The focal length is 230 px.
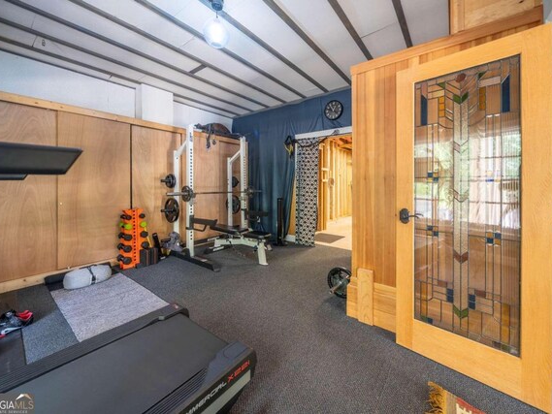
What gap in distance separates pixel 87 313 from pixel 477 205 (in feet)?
11.1

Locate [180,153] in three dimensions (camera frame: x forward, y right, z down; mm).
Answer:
(4043, -1602, -906)

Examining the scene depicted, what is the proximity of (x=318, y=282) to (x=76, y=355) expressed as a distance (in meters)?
2.32

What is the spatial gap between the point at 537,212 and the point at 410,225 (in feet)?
2.11

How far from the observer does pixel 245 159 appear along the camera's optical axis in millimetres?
5134

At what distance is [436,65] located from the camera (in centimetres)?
157

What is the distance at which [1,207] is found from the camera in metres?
2.74

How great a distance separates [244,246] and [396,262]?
3.28 metres

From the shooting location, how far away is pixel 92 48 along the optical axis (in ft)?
9.85

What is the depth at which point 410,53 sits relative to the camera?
1.78 m

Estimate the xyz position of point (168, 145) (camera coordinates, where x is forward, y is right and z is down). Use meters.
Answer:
(4.25, -1.91, -1.09)

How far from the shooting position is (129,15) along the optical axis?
2393 mm

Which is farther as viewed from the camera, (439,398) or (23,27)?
(23,27)

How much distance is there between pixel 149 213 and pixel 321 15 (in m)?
3.71

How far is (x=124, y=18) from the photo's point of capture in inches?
96.5

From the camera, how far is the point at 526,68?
49.7 inches

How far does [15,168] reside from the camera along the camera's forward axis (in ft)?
2.42

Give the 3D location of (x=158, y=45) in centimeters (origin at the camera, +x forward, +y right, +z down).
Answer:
(291, -142, -197)

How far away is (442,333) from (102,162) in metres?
4.38

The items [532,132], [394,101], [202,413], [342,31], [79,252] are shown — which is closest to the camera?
[202,413]

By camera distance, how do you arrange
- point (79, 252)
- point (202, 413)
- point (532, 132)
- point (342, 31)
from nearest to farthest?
point (202, 413) < point (532, 132) < point (342, 31) < point (79, 252)

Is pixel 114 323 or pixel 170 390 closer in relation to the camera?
pixel 170 390

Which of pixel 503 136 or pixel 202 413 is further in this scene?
pixel 503 136
